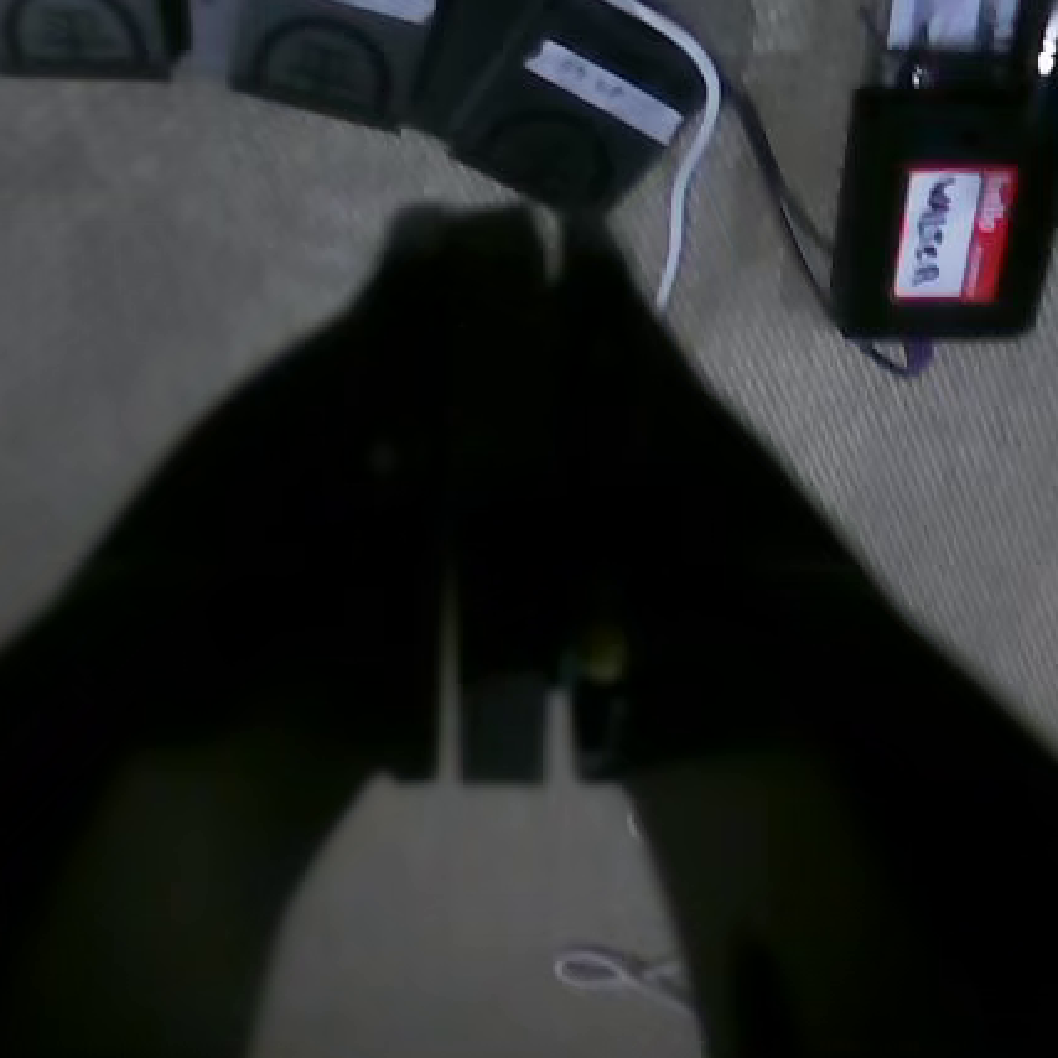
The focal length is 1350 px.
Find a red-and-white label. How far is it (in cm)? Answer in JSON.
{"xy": [952, 224], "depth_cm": 63.3}
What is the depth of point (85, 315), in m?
0.74
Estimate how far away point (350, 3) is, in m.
0.62
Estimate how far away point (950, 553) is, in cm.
84.3
